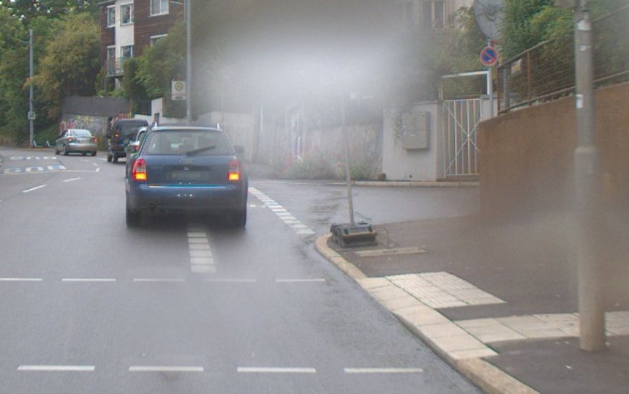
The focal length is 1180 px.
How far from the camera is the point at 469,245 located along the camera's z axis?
1329 centimetres

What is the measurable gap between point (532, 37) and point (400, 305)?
599 centimetres

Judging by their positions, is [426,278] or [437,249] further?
[437,249]

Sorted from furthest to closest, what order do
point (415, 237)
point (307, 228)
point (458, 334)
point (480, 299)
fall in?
point (307, 228), point (415, 237), point (480, 299), point (458, 334)

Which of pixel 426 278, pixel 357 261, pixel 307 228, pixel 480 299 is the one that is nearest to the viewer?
pixel 480 299

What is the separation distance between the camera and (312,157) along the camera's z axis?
33321 millimetres

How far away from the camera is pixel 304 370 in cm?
733

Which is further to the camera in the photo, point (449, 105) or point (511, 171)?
point (449, 105)

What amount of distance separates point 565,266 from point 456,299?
197cm

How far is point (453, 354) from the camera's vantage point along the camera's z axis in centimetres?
803

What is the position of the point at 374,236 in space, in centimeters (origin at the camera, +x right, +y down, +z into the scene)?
(70, 44, 1422)

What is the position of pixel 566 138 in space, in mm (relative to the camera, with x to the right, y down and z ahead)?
(2633, -597, 12732)

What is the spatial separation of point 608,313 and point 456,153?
21.7 metres

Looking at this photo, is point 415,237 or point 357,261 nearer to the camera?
point 357,261

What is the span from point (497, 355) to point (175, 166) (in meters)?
8.63

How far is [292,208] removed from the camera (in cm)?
1945

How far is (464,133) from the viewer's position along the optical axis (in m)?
30.7

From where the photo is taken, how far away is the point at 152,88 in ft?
226

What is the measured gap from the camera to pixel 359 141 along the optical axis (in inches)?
1270

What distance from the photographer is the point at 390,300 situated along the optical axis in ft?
33.9

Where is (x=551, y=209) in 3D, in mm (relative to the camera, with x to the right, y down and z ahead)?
(2575, 126, 13258)

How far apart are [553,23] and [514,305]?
394cm

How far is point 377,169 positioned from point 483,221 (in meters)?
16.3
